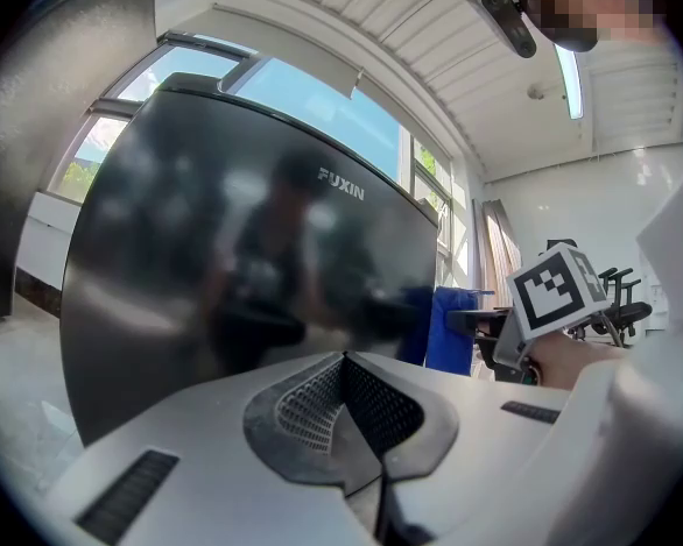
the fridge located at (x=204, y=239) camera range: 102 mm
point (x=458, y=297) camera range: 232 mm
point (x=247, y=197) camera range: 116 mm
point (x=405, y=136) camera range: 1661 mm
